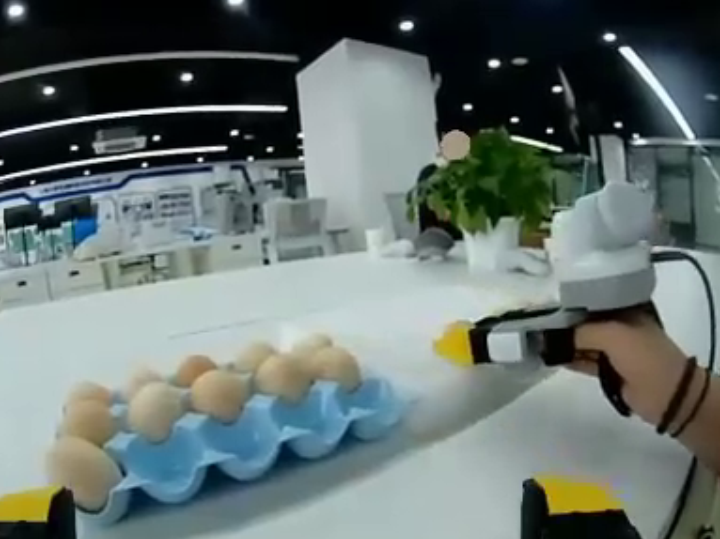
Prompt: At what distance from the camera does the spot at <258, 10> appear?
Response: 3.045 m from the camera.

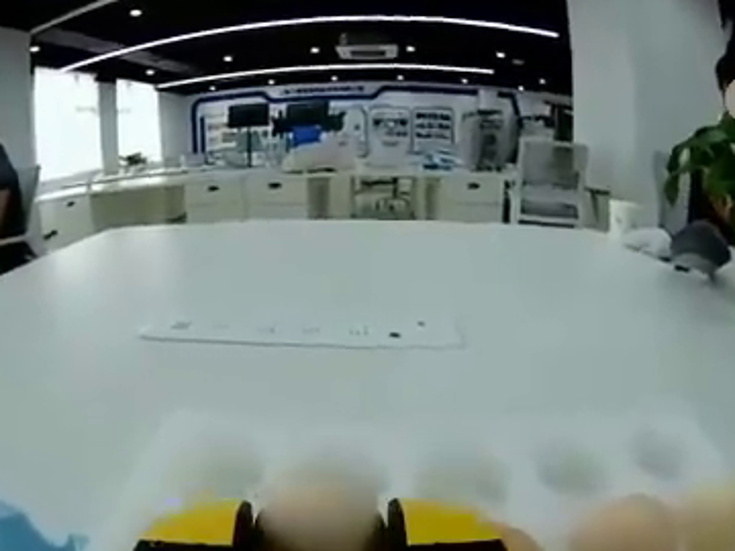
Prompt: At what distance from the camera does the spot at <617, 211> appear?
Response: 0.817 m from the camera.

